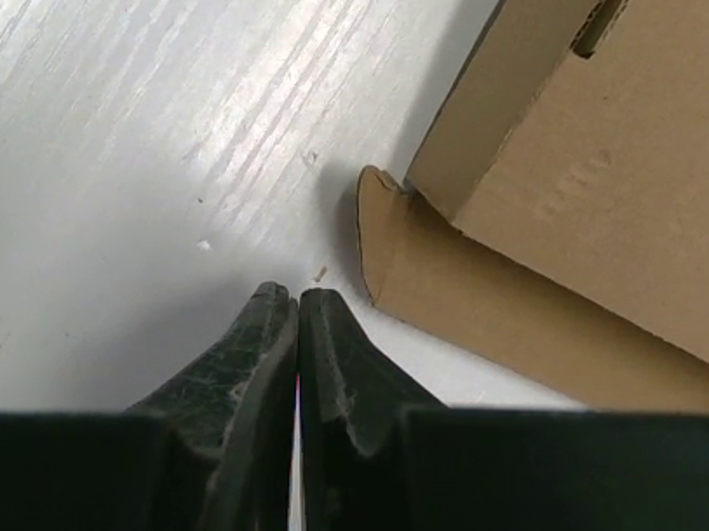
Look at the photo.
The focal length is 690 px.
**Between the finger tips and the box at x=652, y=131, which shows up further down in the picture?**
the finger tips

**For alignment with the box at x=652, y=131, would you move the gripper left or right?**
right

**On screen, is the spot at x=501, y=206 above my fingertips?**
yes

